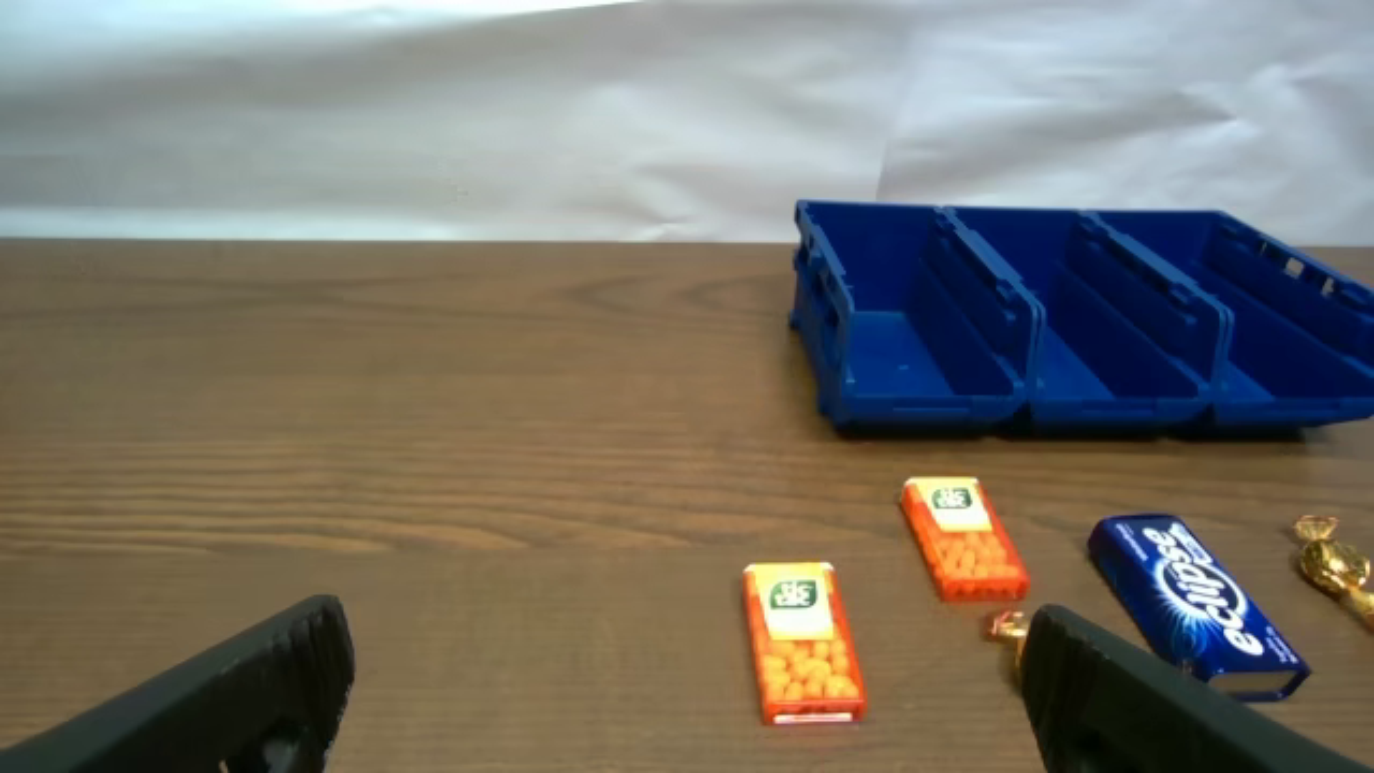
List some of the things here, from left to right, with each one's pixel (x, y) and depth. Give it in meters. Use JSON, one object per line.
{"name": "orange tic tac box", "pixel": [804, 651], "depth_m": 0.261}
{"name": "blue plastic bin", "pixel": [904, 316], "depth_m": 0.498}
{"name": "orange tic tac box", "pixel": [969, 552], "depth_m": 0.307}
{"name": "gold wrapped candy", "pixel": [1007, 625], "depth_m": 0.282}
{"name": "blue plastic bin", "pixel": [1130, 342], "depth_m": 0.412}
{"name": "blue gum pack", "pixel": [1192, 613], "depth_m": 0.270}
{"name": "blue plastic bin", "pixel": [1302, 348], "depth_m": 0.402}

